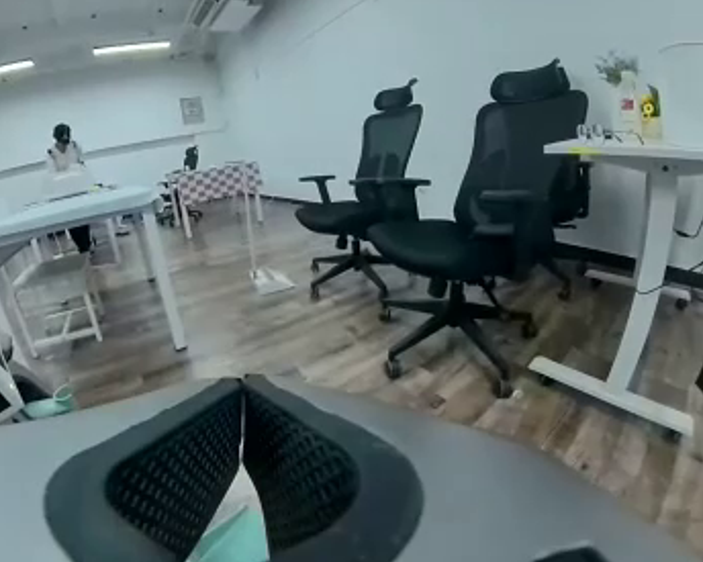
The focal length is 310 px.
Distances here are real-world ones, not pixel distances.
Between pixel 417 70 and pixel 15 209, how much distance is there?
21.406ft

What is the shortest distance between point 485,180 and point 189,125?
554.4 centimetres

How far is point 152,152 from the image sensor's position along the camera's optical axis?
14.777 feet

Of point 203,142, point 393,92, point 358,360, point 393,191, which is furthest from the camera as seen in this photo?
point 203,142

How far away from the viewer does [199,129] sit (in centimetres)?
492.6

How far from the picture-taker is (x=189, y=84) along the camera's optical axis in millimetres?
4462

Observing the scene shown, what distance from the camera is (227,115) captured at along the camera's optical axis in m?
5.118

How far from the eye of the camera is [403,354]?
1317mm

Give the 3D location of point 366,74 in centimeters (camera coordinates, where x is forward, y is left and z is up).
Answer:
(265.6, -26.2, 195.1)

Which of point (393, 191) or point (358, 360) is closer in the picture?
point (358, 360)

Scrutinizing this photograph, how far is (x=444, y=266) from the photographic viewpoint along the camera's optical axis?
0.942 metres

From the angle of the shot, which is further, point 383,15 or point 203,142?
point 203,142

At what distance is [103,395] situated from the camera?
3.240ft

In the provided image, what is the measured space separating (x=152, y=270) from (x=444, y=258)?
219.3 cm

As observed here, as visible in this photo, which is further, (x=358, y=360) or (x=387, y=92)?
(x=387, y=92)

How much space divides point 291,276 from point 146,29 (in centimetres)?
478.7

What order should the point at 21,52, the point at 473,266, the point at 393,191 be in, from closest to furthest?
the point at 473,266
the point at 393,191
the point at 21,52

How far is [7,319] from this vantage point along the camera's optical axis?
28.89 inches

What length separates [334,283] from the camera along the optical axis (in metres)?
1.975

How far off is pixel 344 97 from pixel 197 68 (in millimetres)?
3738

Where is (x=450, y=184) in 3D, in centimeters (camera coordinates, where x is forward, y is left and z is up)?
(256.1, -84.5, 76.0)

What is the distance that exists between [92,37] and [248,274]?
4.646 meters

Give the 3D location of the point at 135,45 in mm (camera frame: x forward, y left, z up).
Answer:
(2938, 2949, 3481)
